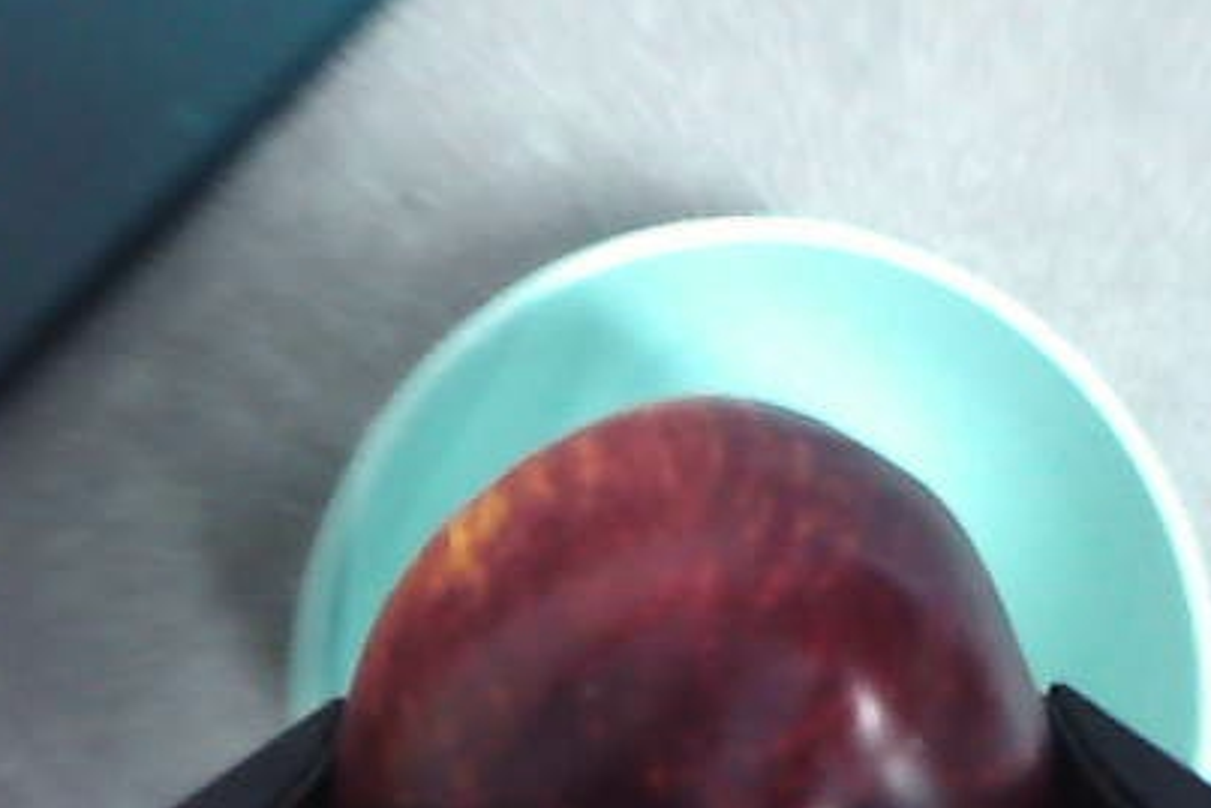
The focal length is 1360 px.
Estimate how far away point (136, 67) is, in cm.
24.1
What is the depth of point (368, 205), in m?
0.243
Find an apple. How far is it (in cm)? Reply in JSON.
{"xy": [698, 806], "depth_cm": 9.1}
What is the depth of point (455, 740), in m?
0.096
